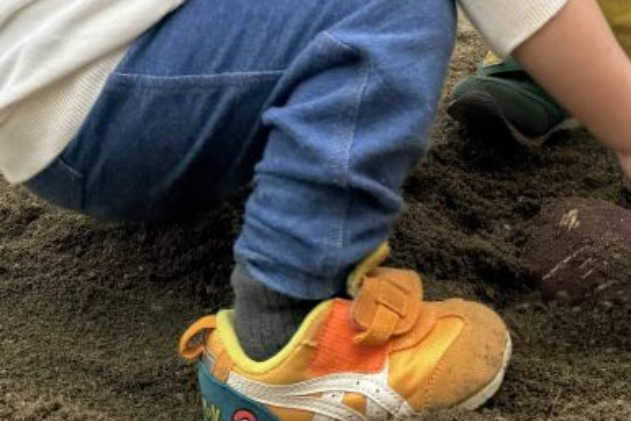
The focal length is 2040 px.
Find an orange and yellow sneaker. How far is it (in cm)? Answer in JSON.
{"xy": [349, 364], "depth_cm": 104.7}
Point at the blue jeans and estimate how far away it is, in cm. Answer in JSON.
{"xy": [276, 108], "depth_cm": 105.4}
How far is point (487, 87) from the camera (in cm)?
145.7
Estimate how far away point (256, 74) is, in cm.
106.3
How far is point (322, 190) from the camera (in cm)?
104.0
